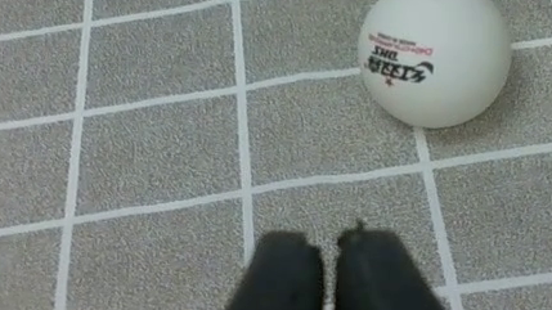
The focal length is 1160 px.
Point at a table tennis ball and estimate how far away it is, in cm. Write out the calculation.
Pixel: (434, 53)
Edge pixels: (359, 71), (509, 34)
Size in pixels = √((509 − 359)² + (71 − 34)²) = 154 px
Real size ≈ 4.1 cm
Depth = focal length × real size ÷ size in pixels = 1160 × 4.1 ÷ 154 = 30.9 cm
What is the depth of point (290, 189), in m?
0.30
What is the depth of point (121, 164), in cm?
31.9
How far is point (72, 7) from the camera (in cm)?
37.0
